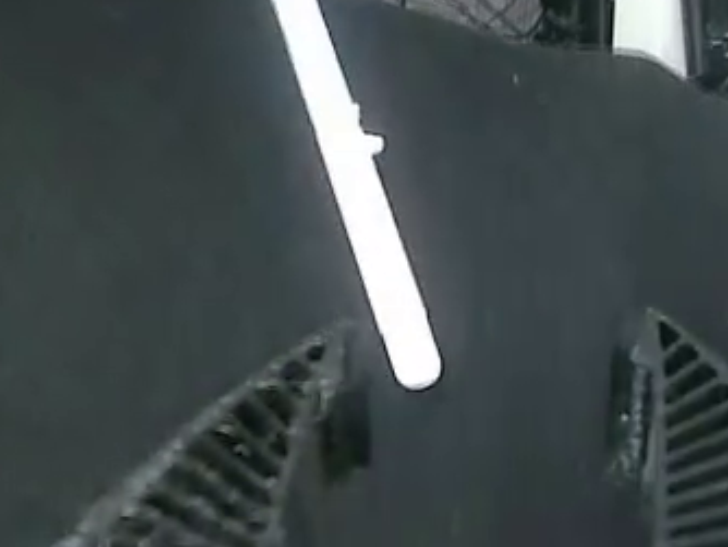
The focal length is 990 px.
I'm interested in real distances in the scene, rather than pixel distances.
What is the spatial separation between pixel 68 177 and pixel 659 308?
0.499 ft

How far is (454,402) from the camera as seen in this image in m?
0.237

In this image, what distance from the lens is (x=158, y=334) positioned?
0.233 metres

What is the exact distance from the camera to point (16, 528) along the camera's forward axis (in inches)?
8.38

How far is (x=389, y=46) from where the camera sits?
273 millimetres

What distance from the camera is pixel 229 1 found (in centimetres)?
27.1

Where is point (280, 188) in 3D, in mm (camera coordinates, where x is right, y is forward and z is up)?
(-21, 252, 22)

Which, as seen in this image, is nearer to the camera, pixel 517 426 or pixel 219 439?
pixel 219 439

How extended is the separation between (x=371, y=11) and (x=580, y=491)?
14.2cm

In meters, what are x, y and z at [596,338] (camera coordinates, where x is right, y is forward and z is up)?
(0.059, 0.249, -0.017)

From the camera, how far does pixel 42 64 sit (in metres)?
0.255

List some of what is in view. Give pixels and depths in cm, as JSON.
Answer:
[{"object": "white pen", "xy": [343, 162], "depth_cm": 25.5}]

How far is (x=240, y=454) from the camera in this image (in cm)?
10.9

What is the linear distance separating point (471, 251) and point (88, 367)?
0.096 m

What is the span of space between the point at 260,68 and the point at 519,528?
13.5 centimetres

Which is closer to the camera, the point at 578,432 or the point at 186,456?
the point at 186,456

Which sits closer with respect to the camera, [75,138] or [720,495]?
[720,495]

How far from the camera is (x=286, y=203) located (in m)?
0.251
